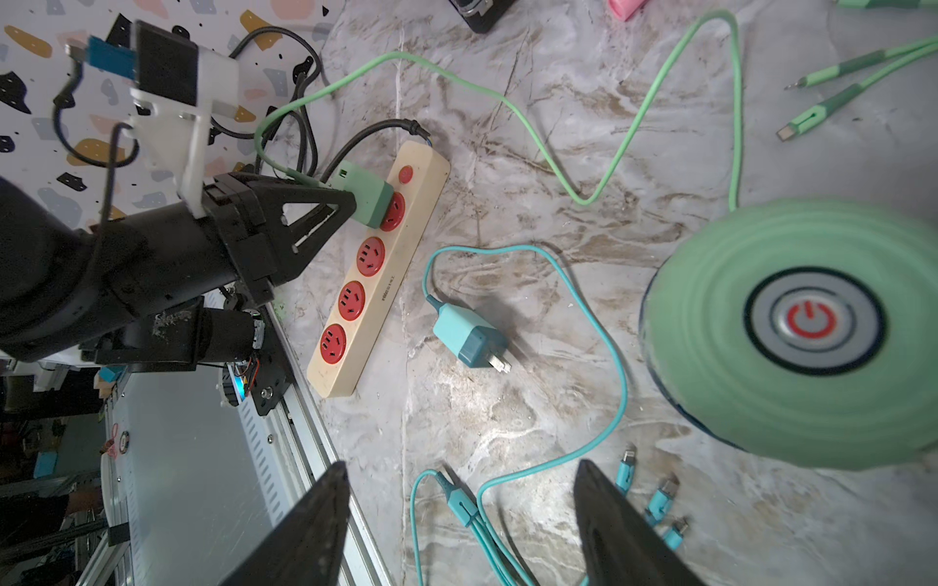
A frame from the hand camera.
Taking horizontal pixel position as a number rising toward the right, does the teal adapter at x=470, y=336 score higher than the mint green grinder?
no
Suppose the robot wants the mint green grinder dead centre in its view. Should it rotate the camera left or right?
right
